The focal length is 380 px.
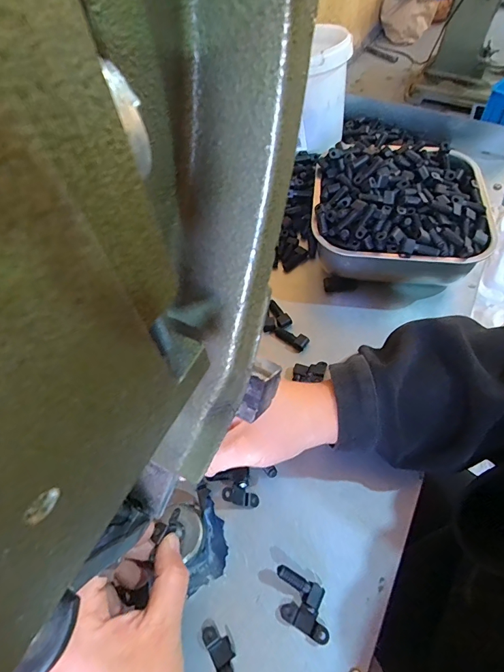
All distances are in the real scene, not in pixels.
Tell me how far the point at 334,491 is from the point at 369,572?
0.192 feet

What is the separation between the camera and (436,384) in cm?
27.4

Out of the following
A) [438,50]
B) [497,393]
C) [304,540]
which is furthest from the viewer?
[438,50]

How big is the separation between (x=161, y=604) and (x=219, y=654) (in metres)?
0.074

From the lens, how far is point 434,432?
0.271 metres

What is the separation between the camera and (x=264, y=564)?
29.0cm

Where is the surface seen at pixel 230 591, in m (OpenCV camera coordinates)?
(-0.015, 0.183, 0.283)

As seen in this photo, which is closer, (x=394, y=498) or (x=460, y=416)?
(x=460, y=416)

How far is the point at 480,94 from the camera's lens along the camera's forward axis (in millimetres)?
2003

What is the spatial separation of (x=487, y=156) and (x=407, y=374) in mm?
425

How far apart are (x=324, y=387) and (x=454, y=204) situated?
240 millimetres

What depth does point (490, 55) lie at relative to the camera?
2058 mm

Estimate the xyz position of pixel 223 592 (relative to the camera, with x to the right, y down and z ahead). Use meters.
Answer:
(-0.020, 0.184, 0.283)

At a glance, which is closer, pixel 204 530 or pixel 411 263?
pixel 204 530

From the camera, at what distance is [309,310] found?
40.5 cm

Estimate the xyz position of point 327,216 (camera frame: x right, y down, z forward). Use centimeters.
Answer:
(7.6, -12.0, 37.3)

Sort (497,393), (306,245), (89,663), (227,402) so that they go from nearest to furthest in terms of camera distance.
(227,402), (89,663), (497,393), (306,245)

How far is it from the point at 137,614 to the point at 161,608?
14 millimetres

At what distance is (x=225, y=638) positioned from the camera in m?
0.269

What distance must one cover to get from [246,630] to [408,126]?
61.6cm

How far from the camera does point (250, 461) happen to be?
253mm

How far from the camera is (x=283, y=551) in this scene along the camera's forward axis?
29.3 cm

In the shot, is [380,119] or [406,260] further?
[380,119]
